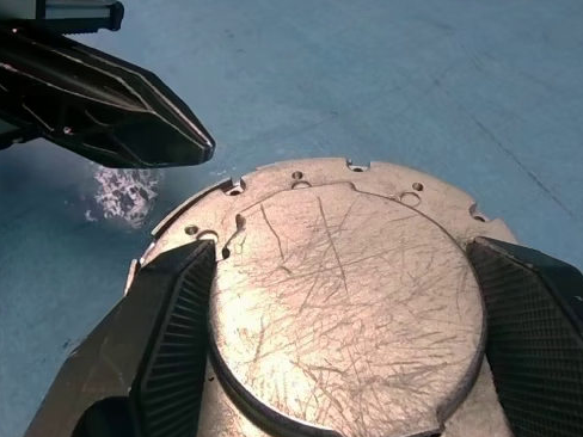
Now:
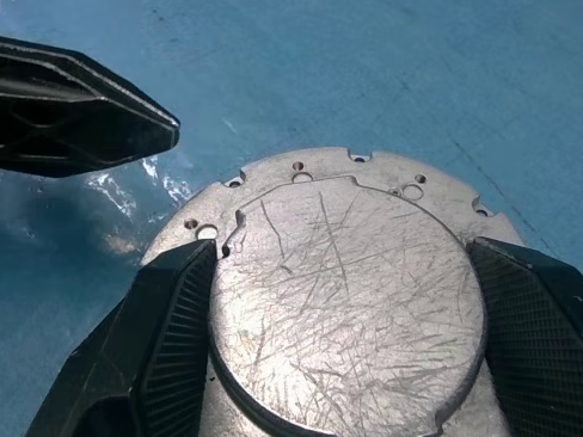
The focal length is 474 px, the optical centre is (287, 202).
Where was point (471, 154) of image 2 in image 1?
[493, 133]
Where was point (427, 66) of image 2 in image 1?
[457, 67]
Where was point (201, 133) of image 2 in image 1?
[257, 115]
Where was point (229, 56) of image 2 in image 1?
[285, 61]
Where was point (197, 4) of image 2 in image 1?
[261, 23]
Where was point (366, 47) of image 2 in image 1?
[403, 53]
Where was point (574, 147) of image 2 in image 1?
out of view
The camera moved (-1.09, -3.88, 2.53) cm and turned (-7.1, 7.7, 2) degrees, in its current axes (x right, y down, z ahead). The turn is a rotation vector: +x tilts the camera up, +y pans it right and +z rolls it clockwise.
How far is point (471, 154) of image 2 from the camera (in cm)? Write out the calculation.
Match in image 1: (493, 133)
Lens distortion: small
Without the rotation = (493, 133) rotated by (7.1, -7.7, -2) degrees = (422, 70)
Shift in y = 70 − 154 = -84 px
Pixels from centre = 70 − 202 = -132 px
Depth = (focal length × move down − pixels from centre × move ahead) / shift = (474 × (-3.88) − (-132) × 2.53) / (-84) = (-1839.12 − (-333.96)) / (-84) = -1505.16 / (-84) = 17.9 cm
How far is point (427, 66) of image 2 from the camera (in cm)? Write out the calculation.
Match in image 1: (457, 67)
Lens distortion: small
Without the rotation = (457, 67) rotated by (7.1, -7.7, -2) degrees = (388, 2)
Shift in y = 2 − 66 = -64 px
Pixels from centre = 2 − 202 = -200 px
Depth = (focal length × move down − pixels from centre × move ahead) / shift = (474 × (-3.88) − (-200) × 2.53) / (-64) = (-1839.12 − (-506)) / (-64) = -1333.12 / (-64) = 20.8 cm
